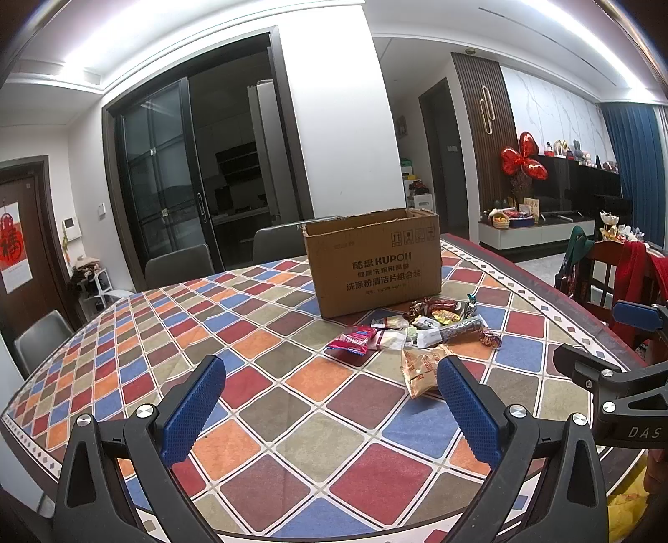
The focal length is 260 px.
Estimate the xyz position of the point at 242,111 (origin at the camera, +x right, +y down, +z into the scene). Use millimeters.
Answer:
(-1275, -2487, 2933)

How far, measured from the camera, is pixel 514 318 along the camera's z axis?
334 mm

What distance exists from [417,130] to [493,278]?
12.320ft

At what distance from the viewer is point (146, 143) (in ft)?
4.447

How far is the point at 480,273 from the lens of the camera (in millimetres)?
505

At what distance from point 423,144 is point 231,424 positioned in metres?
3.997

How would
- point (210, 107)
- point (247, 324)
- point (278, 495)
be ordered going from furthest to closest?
1. point (210, 107)
2. point (247, 324)
3. point (278, 495)

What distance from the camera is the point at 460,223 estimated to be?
2963 millimetres

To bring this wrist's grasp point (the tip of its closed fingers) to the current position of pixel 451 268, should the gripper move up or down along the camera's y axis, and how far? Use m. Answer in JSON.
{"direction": "up", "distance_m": 0.070}

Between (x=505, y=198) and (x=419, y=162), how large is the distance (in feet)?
5.713

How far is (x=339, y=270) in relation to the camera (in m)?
0.414

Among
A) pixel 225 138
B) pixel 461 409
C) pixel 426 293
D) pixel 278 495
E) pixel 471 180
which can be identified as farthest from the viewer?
pixel 225 138

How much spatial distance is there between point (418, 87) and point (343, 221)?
3.619m

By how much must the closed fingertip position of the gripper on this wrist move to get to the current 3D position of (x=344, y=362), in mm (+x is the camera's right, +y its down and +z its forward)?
(19, 72, 206)

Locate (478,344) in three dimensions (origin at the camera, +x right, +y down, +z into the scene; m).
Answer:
(0.204, 0.084, 0.305)

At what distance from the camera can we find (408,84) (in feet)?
9.010

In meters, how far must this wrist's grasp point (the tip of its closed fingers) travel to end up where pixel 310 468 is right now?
0.155

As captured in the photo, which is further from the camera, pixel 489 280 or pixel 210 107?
pixel 210 107

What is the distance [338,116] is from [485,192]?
5.923 feet

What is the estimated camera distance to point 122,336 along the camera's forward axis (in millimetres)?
521

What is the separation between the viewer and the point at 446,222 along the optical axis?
3.343m

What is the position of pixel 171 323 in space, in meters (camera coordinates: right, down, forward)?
(-0.402, 0.099, 0.555)

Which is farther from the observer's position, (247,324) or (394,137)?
(394,137)

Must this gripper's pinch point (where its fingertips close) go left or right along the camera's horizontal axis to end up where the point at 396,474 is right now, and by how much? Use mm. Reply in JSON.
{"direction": "right", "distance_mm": 58}

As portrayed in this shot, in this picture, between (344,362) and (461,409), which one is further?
(344,362)

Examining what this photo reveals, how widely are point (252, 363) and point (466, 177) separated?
290.1 centimetres

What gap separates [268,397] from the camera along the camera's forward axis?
0.294 meters
